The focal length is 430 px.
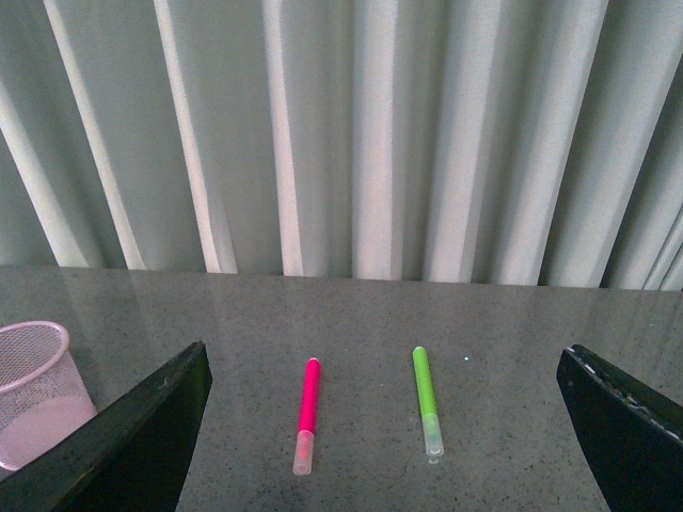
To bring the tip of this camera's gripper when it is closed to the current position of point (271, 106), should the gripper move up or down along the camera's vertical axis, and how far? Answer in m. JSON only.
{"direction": "up", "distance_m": 0.210}

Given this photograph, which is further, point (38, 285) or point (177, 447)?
point (38, 285)

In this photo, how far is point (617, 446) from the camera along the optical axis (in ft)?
0.261

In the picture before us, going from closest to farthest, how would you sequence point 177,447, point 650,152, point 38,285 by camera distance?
1. point 177,447
2. point 650,152
3. point 38,285

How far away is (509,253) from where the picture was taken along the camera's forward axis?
2.005ft

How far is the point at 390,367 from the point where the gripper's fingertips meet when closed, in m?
0.390

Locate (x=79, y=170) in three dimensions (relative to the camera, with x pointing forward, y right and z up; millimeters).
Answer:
(629, -391, 136)

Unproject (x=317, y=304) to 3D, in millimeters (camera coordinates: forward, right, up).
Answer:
(587, -34, -60)

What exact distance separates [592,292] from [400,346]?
313 millimetres

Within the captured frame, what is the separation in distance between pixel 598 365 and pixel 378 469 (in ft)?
1.056

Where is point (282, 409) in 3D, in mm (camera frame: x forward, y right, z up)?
(425, -60, -148)

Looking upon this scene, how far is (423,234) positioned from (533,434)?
1.068 feet

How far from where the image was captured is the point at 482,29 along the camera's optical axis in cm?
45.6

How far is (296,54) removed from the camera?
19.18 inches

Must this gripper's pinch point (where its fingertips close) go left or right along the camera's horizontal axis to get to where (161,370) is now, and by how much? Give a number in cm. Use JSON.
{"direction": "left", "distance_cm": 4.5}

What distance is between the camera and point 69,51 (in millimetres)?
486

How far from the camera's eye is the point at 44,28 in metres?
0.522

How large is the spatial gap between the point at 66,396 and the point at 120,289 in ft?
0.952

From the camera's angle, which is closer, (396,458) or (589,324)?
(396,458)

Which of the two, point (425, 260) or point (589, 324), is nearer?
point (589, 324)

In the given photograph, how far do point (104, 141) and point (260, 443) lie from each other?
1.414 feet

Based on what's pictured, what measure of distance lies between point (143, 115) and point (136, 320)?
0.273 metres

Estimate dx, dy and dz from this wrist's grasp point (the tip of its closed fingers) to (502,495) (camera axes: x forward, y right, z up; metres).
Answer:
(0.244, 0.123, -0.169)

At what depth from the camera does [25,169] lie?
0.582m

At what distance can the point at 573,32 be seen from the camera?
0.450 m

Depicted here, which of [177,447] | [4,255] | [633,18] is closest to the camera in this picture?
[177,447]

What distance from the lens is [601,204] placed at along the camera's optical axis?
21.58 inches
